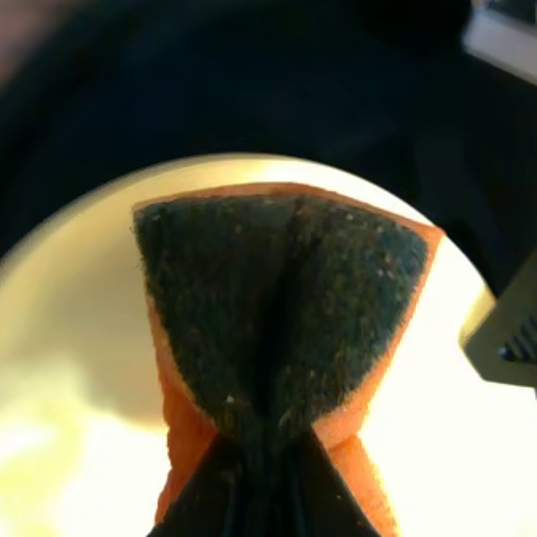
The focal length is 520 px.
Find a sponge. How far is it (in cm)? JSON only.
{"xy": [286, 268], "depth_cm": 8.3}
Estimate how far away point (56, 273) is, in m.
0.160
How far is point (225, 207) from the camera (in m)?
0.085
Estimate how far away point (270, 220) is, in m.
0.084
